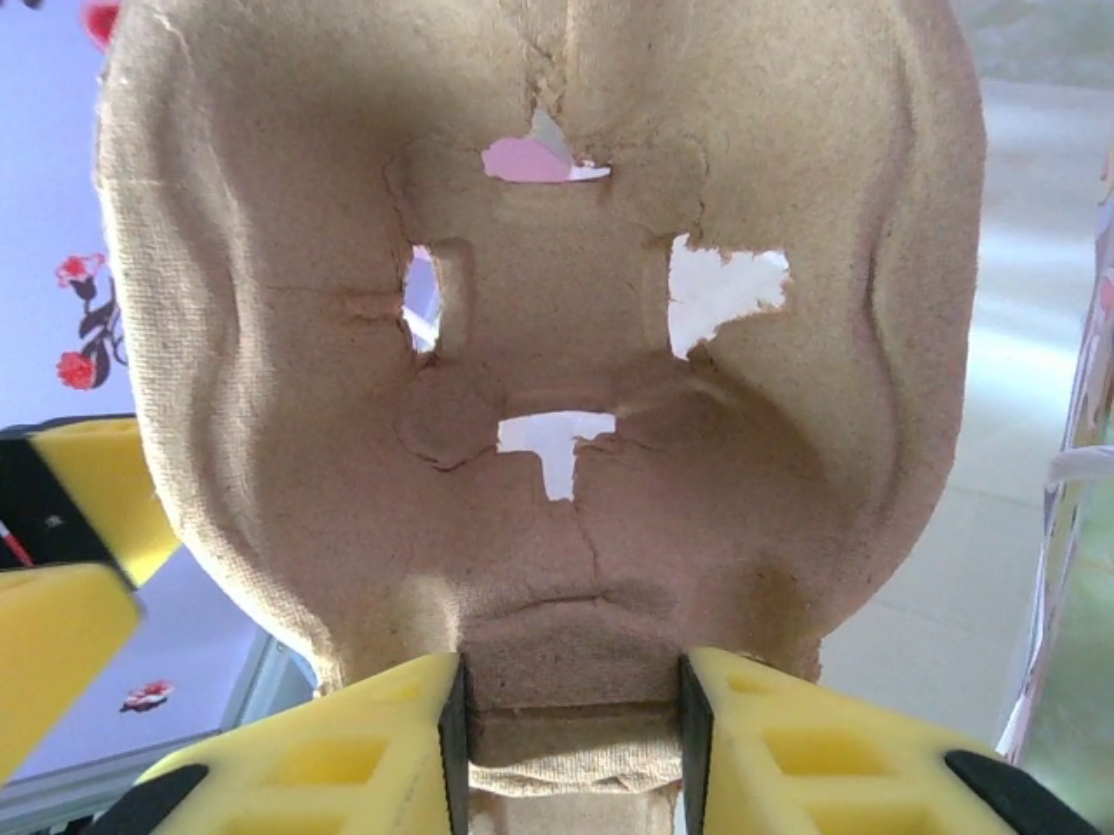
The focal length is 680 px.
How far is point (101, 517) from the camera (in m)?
0.21
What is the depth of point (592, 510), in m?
0.10
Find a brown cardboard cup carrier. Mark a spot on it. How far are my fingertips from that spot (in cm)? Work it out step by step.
Where the fingertips would meet: at (574, 683), depth: about 9.3 cm
Brown cardboard cup carrier: at (291, 140), depth: about 9.0 cm
Forward = object depth - fingertip depth = 9.0 - 9.3 = -0.3 cm
Right of the fingertips: about -3.8 cm
Down from the fingertips: about -7.4 cm
Total distance = sqrt(forward^2 + right^2 + down^2) = sqrt((-0.3)^2 + (-3.8)^2 + (-7.4)^2) = 8.3 cm
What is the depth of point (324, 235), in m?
0.10
